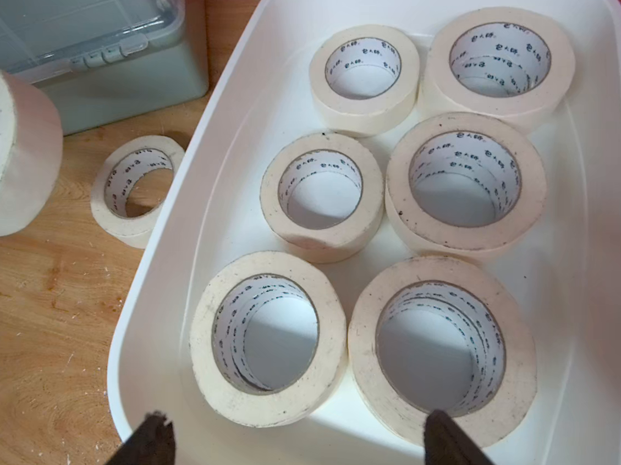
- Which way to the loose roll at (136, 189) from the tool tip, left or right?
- Going by the photo, left.
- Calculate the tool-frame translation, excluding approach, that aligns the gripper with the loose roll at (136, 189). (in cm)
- The gripper should go 19.5 centimeters to the left and 7.4 centimeters down.
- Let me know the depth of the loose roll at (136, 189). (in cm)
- It's 44.1 centimeters away.
